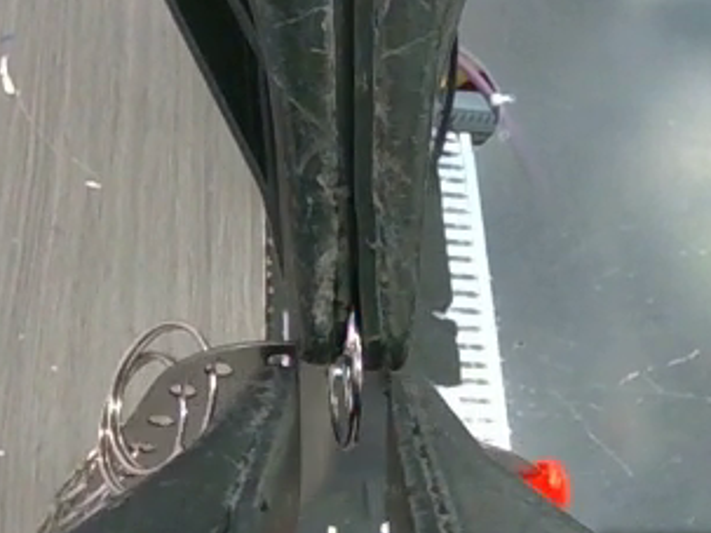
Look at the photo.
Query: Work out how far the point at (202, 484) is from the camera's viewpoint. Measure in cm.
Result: 9.6 centimeters.
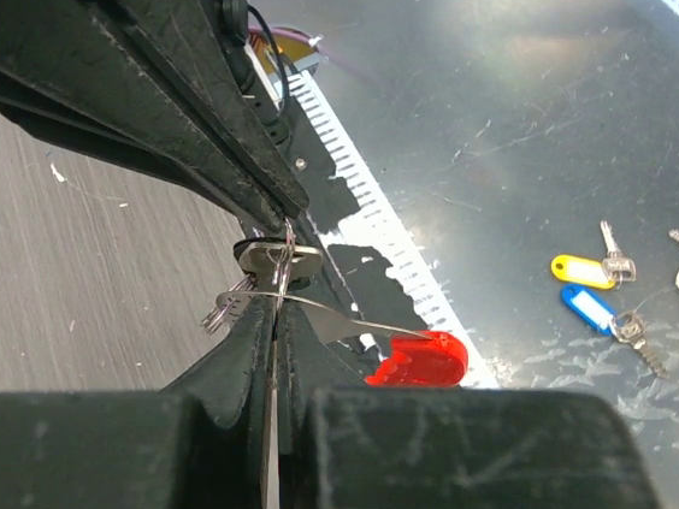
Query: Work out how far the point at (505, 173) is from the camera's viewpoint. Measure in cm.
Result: 47.6 centimeters.
